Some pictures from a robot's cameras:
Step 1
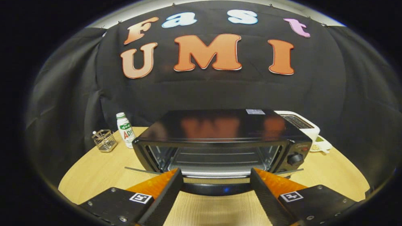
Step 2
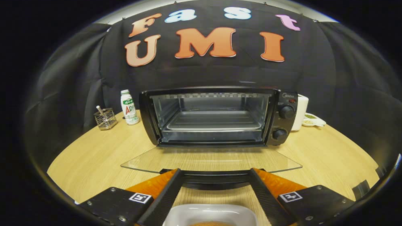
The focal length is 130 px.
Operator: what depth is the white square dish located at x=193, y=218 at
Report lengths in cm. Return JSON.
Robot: {"answer_cm": 14.4}
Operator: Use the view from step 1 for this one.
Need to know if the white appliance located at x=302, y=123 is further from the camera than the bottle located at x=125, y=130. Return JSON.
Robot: {"answer": false}
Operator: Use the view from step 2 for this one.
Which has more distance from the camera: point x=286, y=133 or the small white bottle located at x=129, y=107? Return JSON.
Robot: {"answer": "small white bottle located at x=129, y=107"}
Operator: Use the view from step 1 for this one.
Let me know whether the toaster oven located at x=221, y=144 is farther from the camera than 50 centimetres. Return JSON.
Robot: {"answer": false}
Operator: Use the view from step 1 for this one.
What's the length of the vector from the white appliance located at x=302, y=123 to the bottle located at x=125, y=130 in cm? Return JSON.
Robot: {"answer_cm": 69.1}
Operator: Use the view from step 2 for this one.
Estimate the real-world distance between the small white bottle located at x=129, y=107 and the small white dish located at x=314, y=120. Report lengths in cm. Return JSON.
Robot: {"answer_cm": 87.7}
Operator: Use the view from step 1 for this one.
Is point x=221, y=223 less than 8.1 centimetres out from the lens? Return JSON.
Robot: {"answer": false}
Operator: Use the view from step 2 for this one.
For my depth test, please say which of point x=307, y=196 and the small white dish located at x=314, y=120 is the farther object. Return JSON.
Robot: {"answer": "small white dish located at x=314, y=120"}
